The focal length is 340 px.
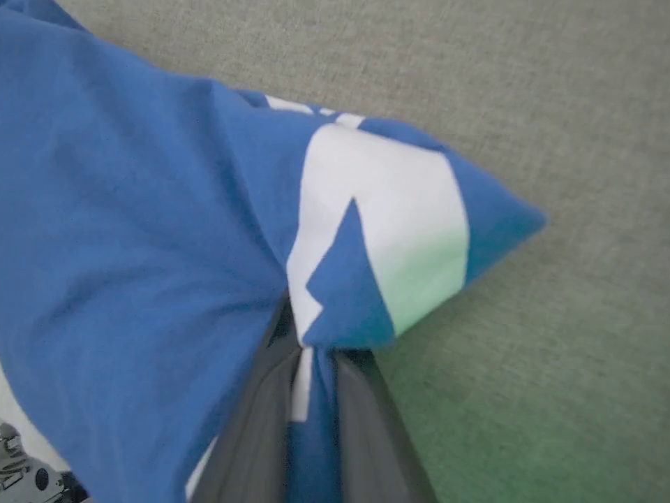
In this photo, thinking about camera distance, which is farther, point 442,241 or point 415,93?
point 415,93

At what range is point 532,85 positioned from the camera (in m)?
0.098

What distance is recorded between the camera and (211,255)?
0.324 feet

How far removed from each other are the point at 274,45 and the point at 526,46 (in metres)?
0.083

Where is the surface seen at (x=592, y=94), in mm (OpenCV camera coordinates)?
(69, -42, 93)

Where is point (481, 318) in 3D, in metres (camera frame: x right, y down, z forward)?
(0.038, 0.018, 0.093)

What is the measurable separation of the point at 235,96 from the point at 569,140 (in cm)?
9.1

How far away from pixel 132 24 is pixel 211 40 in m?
0.052

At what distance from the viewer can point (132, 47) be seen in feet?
0.483

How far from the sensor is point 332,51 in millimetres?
117

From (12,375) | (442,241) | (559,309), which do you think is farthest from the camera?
(12,375)

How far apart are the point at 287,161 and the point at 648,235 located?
0.088 meters

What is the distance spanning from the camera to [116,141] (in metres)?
0.106

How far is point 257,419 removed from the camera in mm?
60

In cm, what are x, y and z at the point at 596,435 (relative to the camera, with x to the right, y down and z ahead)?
(6.2, 4.4, 8.3)

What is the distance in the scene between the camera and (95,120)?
0.107 metres

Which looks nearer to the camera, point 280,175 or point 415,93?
point 280,175

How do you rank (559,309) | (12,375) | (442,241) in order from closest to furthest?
(442,241)
(559,309)
(12,375)

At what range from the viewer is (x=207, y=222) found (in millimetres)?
98

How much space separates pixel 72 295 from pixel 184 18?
122 mm

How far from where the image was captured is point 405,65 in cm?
10.9

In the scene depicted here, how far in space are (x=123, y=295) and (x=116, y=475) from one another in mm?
51
